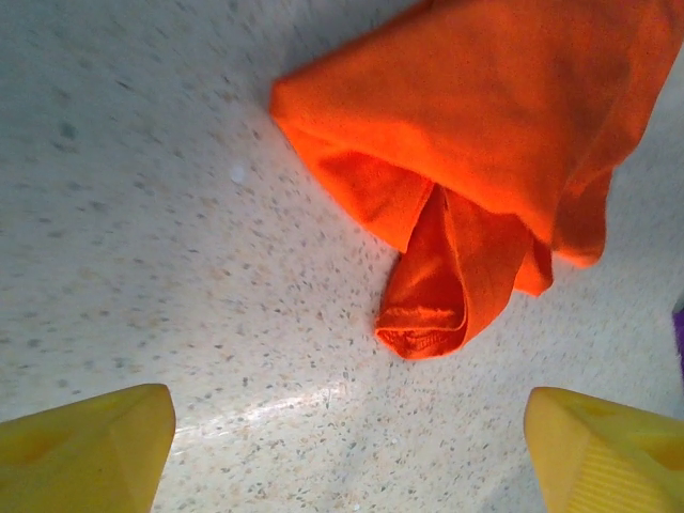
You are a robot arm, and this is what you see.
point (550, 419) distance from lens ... 83 millimetres
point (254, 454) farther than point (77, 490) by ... 135 millimetres
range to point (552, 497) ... 83 millimetres
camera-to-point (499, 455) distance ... 298 millimetres
